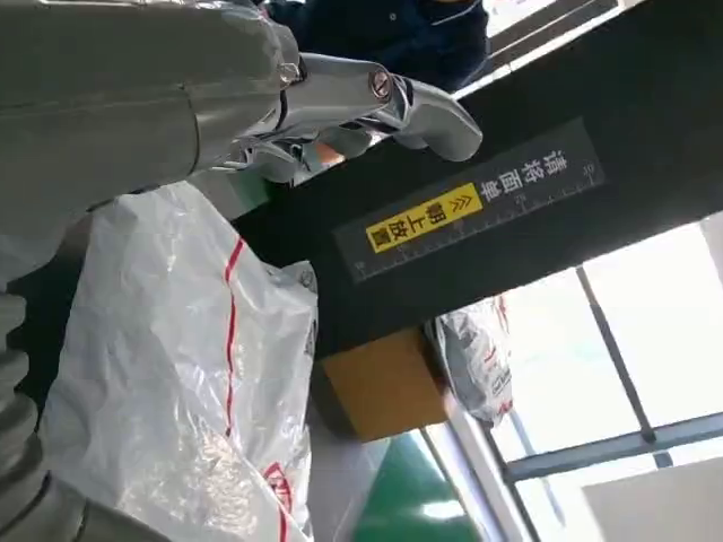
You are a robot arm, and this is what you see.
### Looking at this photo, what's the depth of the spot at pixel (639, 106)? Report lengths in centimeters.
Approximately 31.4 cm.

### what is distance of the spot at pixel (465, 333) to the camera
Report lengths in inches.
16.8 in.

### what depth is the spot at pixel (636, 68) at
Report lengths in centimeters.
Looks like 31.0 cm.

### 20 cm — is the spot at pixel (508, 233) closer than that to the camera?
No

